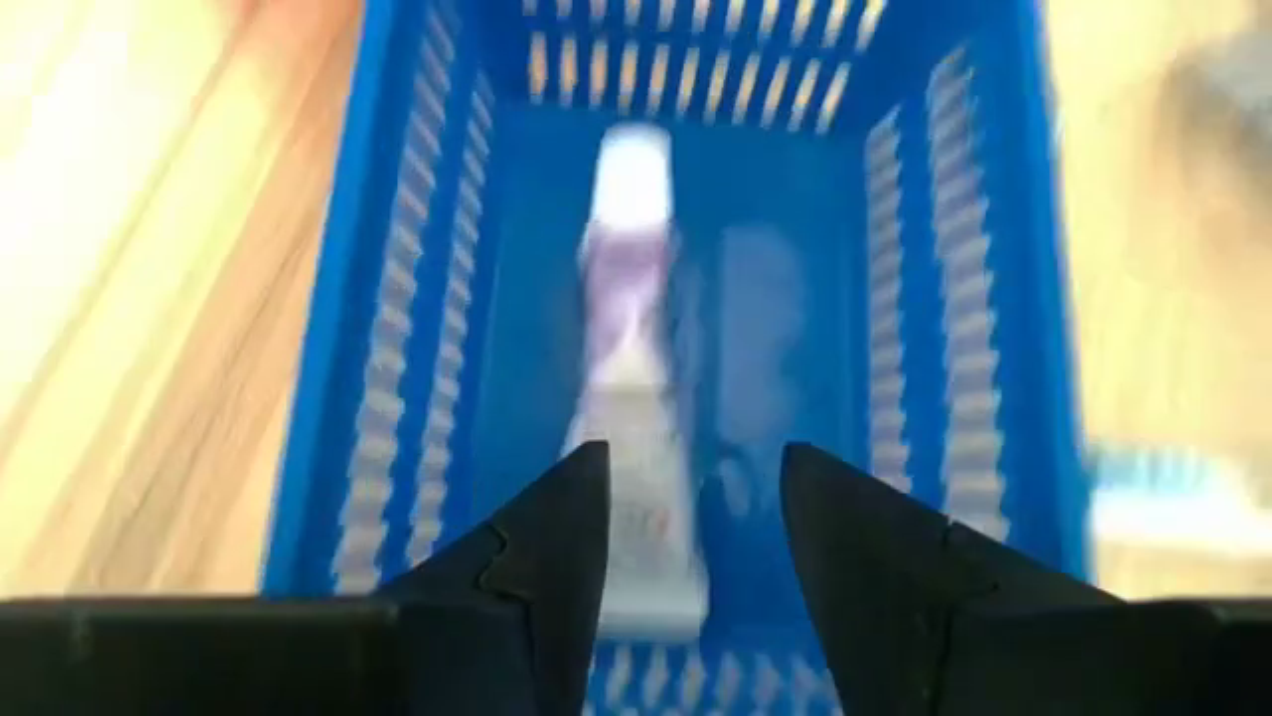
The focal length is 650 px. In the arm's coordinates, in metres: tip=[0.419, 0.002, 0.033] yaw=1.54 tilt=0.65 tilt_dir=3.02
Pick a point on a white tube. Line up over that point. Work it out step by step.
White tube: at (635, 398)
Going straight down, the gripper lands at: (688, 485)
Error right in the picture ≈ -0.011 m
Error up in the picture ≈ 0.016 m
Picture right, in the arm's axes = (cos(yaw), sin(yaw)) = (cos(1.54), sin(1.54)) = (0.031, 1.000)
Picture up, in the arm's axes = (-sin(yaw), cos(yaw)) = (-1.000, 0.031)
Move = error right × picture right + error up × picture up = -0.011 × (0.031, 1.000) + 0.016 × (-1.000, 0.031) = (-0.016, -0.011) m
New position = tip + move = (0.419, 0.002) + (-0.016, -0.011) = (0.403, -0.009) m
Length of the move = √((-0.016)² + (-0.011)²) = 0.019 m
Already lined up (within 0.02 m)? 0.019 < 0.02, so yes
